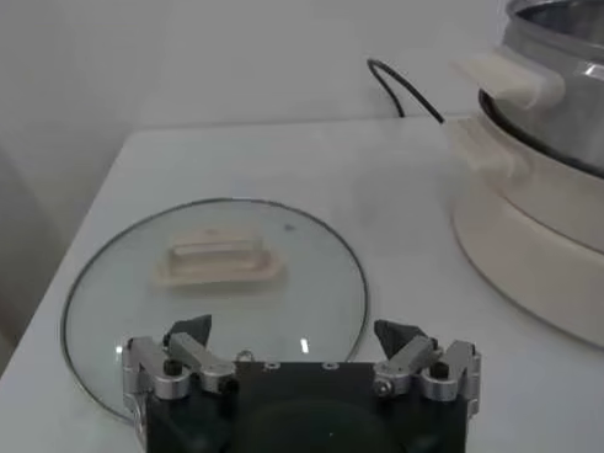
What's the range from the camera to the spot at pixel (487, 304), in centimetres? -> 38.8 cm
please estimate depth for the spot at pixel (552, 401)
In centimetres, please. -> 31.7 cm
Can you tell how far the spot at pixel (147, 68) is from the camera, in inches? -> 23.3 in
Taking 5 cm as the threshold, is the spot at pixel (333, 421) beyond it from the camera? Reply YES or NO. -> YES
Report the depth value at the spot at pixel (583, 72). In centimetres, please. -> 27.5 cm
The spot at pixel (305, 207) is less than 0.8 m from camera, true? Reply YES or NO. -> YES
